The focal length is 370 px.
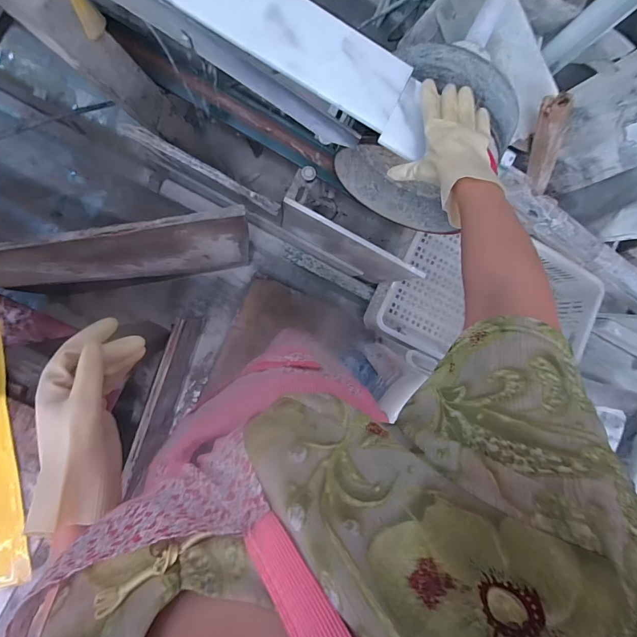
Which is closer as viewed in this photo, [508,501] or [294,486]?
[508,501]

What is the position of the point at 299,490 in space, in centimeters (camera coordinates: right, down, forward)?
(-1.0, 8.7, 19.1)

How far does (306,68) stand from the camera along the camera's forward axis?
0.48 m

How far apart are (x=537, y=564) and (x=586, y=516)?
0.03m

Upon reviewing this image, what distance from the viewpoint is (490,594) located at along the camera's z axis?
14.0 cm

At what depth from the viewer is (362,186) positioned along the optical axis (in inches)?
30.56

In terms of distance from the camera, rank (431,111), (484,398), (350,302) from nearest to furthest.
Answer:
1. (484,398)
2. (431,111)
3. (350,302)

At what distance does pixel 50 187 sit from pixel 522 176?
4.401 ft

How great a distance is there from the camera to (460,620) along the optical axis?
0.465ft

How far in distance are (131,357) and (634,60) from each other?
4.687ft

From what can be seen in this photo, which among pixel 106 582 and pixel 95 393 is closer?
pixel 106 582

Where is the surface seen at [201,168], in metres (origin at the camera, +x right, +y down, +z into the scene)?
(-0.200, -0.257, 0.632)

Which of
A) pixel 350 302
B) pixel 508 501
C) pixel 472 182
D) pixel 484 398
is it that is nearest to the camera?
pixel 508 501

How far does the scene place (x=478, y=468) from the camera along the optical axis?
188 mm

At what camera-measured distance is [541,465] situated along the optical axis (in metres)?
0.18

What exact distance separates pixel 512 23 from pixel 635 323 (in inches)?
32.65

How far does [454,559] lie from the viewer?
0.504 feet

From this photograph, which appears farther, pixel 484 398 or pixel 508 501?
pixel 484 398

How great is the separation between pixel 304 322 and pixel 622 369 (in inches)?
44.12

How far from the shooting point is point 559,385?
22.1 centimetres

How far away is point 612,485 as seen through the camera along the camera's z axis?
0.17 m

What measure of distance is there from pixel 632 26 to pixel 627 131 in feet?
0.91

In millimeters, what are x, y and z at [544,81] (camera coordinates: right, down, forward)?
(531, -558, 862)
